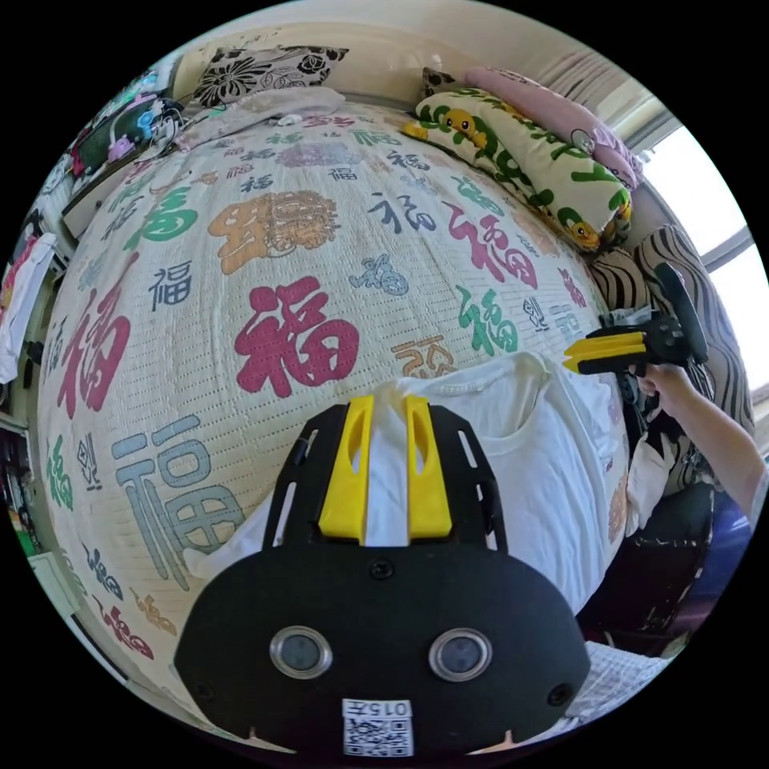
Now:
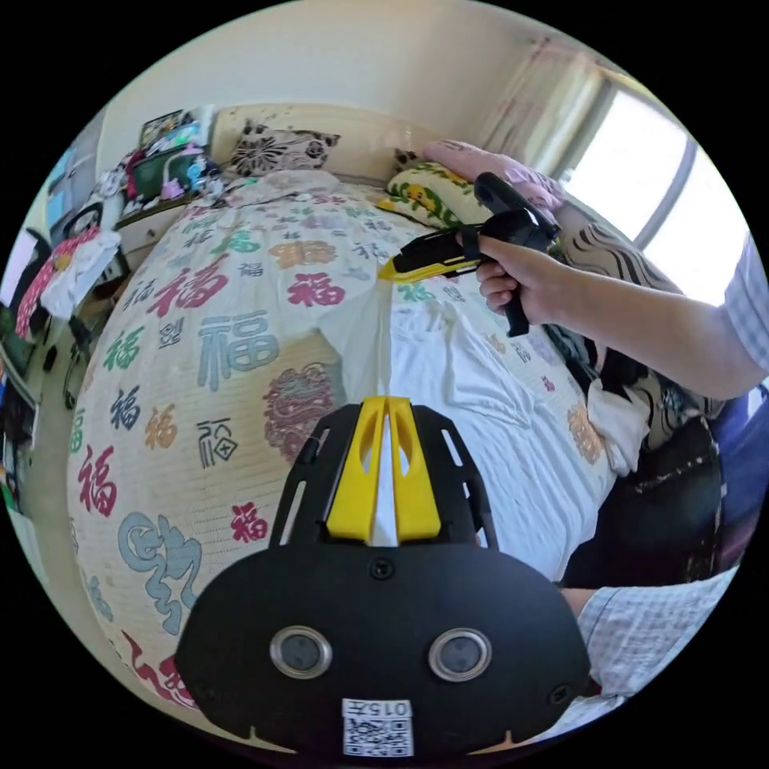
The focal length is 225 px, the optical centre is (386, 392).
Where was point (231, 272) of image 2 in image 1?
[139, 301]
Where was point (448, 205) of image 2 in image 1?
[506, 146]
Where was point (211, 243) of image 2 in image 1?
[130, 225]
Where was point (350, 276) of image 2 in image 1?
[367, 285]
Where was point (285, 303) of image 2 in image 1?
[232, 390]
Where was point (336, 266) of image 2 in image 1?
[338, 255]
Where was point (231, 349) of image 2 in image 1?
[171, 519]
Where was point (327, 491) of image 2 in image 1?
on the gripper
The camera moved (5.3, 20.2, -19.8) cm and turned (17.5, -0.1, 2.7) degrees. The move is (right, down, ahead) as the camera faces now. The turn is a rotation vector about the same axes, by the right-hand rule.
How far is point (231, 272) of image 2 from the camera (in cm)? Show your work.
In image 1: (139, 301)
Lens distortion: too large to triangulate
Depth ≈ 35.0 cm
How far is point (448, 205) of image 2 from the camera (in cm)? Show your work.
In image 1: (506, 146)
Lens distortion: too large to triangulate
Depth ≈ 72.8 cm
